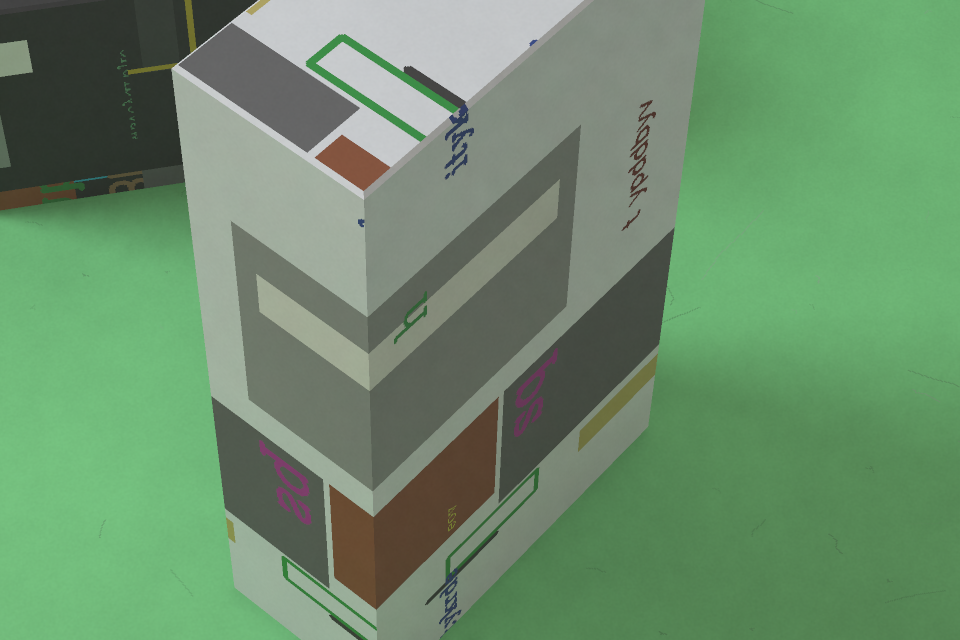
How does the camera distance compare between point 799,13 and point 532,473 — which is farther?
point 799,13

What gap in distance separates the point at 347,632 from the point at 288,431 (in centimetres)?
6.2

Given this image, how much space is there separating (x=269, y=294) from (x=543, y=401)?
87 mm

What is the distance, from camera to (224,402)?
46.4cm

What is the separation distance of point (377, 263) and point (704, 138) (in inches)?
8.97

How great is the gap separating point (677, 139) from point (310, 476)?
9.6cm

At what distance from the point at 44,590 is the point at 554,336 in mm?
132

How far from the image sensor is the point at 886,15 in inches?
24.87

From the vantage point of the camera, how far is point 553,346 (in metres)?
0.48

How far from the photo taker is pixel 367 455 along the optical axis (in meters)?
0.43

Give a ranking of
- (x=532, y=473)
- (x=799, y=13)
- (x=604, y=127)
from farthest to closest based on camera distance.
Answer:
(x=799, y=13) → (x=532, y=473) → (x=604, y=127)

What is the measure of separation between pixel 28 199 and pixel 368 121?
0.721 ft

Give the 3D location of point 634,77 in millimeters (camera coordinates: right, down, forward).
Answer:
(28, -44, 434)

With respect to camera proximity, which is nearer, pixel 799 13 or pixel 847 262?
pixel 847 262

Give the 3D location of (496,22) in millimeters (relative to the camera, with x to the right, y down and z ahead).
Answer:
(3, -49, 398)

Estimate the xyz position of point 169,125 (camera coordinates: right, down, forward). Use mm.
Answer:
(-74, -46, 575)

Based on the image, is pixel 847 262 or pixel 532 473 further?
pixel 847 262

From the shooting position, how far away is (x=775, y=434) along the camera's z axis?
1.811 ft

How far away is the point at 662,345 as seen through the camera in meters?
0.57

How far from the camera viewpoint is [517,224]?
42.9cm

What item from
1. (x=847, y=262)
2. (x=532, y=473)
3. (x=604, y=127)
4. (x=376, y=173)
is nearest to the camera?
(x=376, y=173)

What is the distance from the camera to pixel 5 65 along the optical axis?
1.794 ft

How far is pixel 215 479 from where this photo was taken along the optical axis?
542 millimetres
